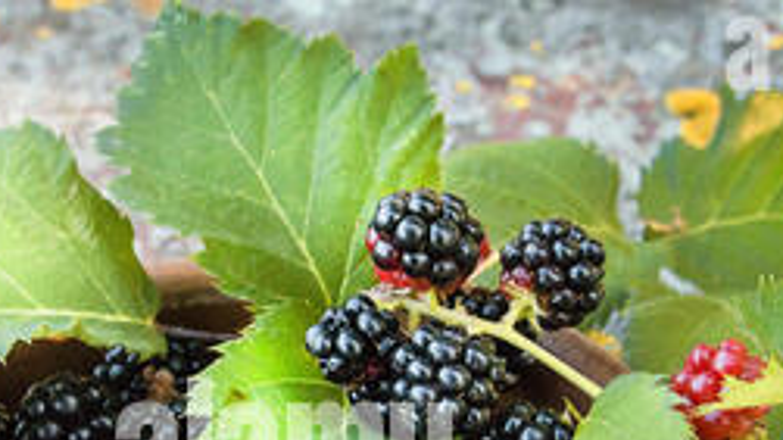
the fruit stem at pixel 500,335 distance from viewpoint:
357 millimetres
